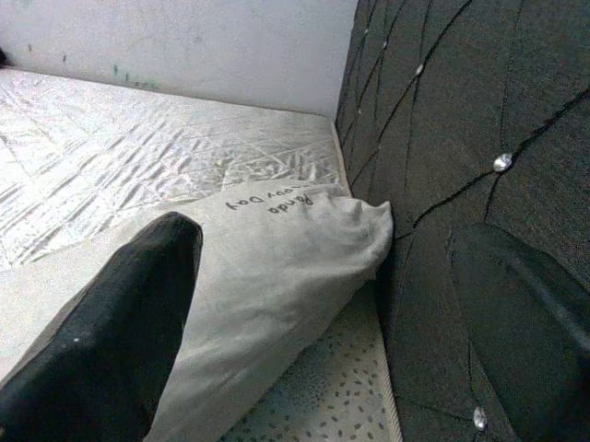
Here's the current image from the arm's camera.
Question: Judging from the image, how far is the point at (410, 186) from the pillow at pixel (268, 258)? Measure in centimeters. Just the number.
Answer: 22.0

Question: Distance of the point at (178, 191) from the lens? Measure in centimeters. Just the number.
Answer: 80.9

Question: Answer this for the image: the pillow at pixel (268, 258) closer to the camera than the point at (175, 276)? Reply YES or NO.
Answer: NO

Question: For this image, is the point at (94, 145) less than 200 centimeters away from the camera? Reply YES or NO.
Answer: YES

